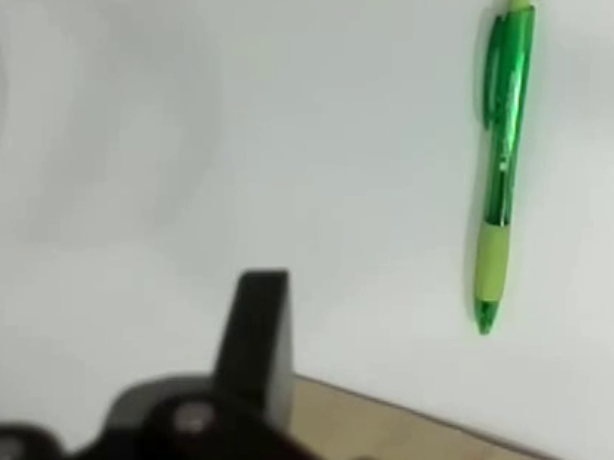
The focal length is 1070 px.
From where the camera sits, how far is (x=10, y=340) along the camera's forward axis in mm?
433

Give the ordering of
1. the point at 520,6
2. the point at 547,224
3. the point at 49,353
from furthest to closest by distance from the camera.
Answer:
the point at 49,353
the point at 547,224
the point at 520,6

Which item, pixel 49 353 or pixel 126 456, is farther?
pixel 49 353

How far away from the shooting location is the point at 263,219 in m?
0.401

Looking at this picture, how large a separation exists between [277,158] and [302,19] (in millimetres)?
53

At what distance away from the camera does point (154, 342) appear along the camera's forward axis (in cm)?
42.9

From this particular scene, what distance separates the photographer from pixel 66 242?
411 millimetres

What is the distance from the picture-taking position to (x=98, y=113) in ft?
1.265

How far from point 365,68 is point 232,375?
0.838ft

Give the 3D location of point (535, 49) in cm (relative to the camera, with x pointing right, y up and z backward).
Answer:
(7.9, 6.3, -36.4)

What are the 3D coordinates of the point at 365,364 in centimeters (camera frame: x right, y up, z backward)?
(2.4, -5.3, -42.8)

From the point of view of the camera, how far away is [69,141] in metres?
0.391

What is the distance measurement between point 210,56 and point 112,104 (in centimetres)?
4.0

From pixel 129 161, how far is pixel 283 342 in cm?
26.4

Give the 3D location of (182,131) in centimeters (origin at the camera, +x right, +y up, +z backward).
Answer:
(-4.4, 3.6, -38.7)

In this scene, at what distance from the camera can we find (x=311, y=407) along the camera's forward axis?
1.434 feet

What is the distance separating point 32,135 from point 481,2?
16.6 cm

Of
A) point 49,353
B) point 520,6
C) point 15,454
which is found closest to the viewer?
point 15,454

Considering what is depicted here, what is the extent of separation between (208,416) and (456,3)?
0.267 metres

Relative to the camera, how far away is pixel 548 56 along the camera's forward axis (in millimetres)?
365

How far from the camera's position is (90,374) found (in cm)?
43.9

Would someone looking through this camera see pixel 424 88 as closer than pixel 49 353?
Yes
